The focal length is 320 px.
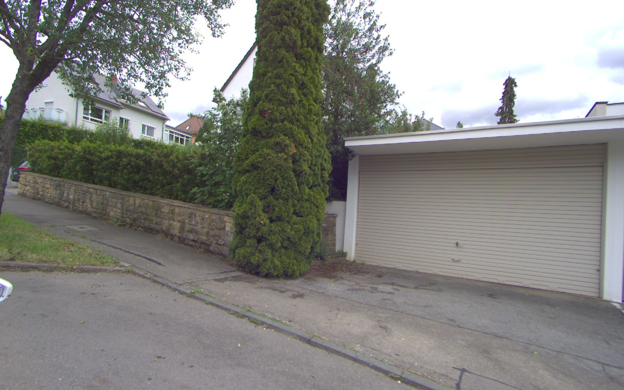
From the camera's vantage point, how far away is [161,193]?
335 inches

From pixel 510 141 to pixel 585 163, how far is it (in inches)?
61.5

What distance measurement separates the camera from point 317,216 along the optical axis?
6535 mm

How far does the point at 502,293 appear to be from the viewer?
6.47 meters

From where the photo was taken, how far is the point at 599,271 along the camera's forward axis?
6.51 metres

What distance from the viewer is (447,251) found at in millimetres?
8006

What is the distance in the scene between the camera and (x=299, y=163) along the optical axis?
6.12 meters

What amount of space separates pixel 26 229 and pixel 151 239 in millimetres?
2429

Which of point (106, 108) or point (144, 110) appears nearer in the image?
point (106, 108)

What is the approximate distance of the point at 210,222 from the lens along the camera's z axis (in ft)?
23.5

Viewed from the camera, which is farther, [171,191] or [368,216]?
[368,216]

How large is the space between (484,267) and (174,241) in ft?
24.3

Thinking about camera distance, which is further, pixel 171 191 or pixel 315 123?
pixel 171 191

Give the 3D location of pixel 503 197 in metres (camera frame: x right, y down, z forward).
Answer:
(4.40, -0.15, 7.40)

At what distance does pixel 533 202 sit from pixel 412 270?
3127 mm

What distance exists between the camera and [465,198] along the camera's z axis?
785 centimetres

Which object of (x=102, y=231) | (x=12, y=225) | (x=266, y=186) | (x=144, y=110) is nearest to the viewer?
(x=266, y=186)

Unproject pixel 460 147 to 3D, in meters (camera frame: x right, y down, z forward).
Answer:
(3.44, -1.28, 7.51)

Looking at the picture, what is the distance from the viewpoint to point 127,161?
30.5 ft

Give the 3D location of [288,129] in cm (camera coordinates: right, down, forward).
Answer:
(-47, -133, 598)

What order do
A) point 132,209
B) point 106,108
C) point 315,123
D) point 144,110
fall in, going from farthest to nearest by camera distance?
point 144,110
point 106,108
point 132,209
point 315,123

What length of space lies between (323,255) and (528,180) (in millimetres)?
5028

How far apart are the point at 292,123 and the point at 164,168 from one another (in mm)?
4004
